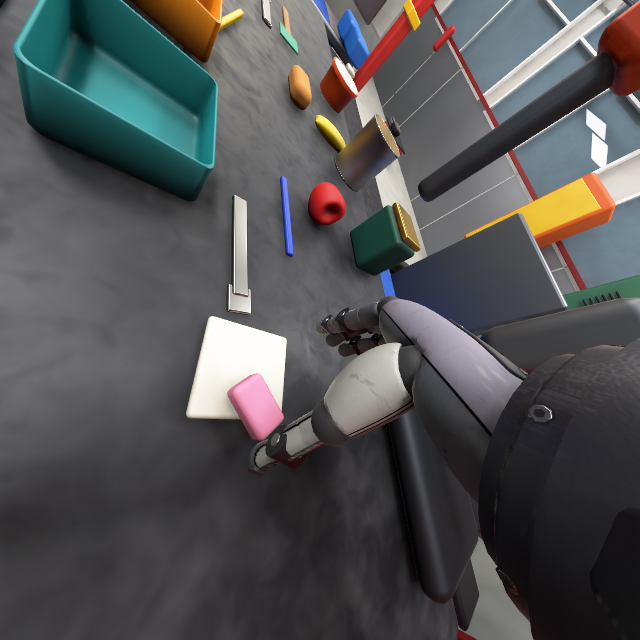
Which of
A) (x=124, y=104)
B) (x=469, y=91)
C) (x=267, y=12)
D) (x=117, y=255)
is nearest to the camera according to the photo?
(x=117, y=255)

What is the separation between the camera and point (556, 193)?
2947mm

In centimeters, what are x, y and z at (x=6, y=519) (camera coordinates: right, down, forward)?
(-15.1, 9.6, 10.9)

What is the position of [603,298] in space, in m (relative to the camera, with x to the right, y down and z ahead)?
(3.173, -0.241, 2.538)

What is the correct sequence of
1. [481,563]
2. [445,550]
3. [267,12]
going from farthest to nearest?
[481,563] > [267,12] > [445,550]

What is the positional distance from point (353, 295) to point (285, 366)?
0.646ft

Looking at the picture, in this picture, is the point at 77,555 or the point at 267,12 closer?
the point at 77,555

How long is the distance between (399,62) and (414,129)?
7.819ft

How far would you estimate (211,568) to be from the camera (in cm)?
15.6

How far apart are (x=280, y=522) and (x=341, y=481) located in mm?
83

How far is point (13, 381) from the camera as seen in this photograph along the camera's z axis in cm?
12.3

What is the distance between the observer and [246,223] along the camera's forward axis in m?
0.264

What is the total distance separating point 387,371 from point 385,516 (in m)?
0.318

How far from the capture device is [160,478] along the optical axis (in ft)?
0.498

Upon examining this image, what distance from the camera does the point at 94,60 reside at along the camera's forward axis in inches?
7.99

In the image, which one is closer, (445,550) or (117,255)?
(117,255)

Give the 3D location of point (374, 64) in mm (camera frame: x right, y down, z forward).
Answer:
(1002, -4700, 4171)

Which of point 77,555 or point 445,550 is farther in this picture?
point 445,550

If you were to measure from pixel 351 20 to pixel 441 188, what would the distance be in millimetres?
5676

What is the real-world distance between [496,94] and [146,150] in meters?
6.799

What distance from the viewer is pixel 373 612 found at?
233mm

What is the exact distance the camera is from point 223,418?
0.185m

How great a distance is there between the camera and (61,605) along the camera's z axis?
0.370 feet
